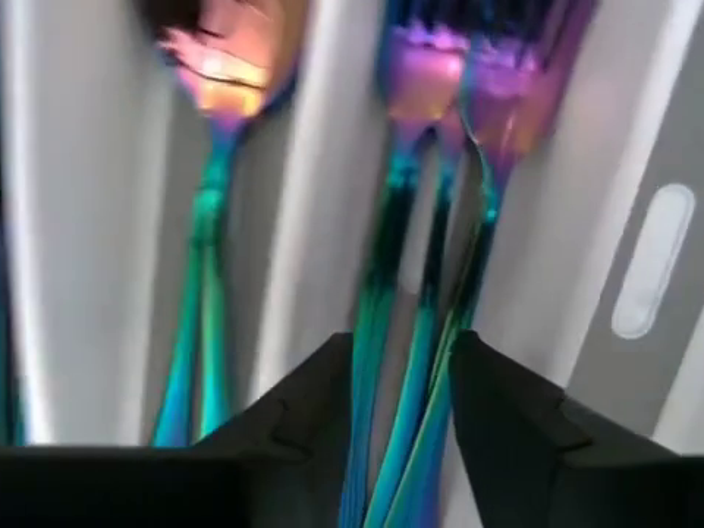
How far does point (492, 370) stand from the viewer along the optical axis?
0.272 feet

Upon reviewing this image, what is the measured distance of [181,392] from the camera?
0.131 meters

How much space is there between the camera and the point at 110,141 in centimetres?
11.8

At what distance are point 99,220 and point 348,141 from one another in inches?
2.62

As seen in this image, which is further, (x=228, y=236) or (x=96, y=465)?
(x=228, y=236)

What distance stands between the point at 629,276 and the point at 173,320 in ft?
0.406

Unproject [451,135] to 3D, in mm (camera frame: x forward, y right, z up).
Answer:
(112, 23, 30)

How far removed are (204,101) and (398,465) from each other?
0.343ft

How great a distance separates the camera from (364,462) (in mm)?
126

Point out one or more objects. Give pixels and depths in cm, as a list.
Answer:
- fork handles [420,346]: 12.0 cm
- spoon [222,74]: 11.1 cm
- forks [398,179]: 11.4 cm

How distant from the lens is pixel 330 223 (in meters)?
0.116

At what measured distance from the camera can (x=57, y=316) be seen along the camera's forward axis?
0.121 metres

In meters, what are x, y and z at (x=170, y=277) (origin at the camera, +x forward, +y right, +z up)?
(0.128, -0.049, -0.004)

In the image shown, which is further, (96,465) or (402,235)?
(402,235)

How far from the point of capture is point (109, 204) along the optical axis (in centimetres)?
12.1

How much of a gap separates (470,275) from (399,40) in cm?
5.7

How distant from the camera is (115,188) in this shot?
0.121 metres
